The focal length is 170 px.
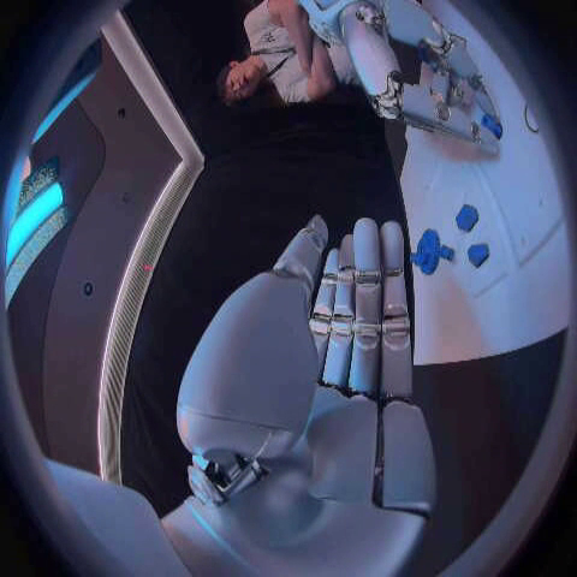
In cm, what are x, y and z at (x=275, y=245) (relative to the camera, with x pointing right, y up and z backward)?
(-8.5, 19.7, -92.8)

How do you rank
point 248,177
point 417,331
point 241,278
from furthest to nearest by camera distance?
point 248,177 → point 241,278 → point 417,331

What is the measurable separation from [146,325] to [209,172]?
4.634ft

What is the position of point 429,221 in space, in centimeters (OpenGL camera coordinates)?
(25.3, 9.7, -22.0)

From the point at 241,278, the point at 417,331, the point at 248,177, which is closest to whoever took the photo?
the point at 417,331

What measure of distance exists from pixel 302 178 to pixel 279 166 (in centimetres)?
26.0

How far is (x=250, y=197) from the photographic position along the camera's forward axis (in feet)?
3.70

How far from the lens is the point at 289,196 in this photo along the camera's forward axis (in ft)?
3.36

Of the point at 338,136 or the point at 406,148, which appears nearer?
the point at 406,148

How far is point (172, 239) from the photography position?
1.30 metres

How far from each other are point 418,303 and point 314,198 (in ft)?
2.78

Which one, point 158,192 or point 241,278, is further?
point 158,192

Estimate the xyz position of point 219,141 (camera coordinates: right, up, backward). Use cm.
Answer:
(-82.5, 136.5, -148.1)

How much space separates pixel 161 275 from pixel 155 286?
0.346ft

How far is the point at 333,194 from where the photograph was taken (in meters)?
0.93

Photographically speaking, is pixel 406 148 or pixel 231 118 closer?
pixel 406 148

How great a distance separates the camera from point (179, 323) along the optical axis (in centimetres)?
96.8

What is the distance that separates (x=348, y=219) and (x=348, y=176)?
0.33 meters

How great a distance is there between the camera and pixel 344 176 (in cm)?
95.6

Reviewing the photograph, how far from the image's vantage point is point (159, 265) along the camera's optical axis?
4.122 feet

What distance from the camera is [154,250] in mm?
1280

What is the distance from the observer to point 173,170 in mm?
1355

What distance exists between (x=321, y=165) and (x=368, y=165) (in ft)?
1.11
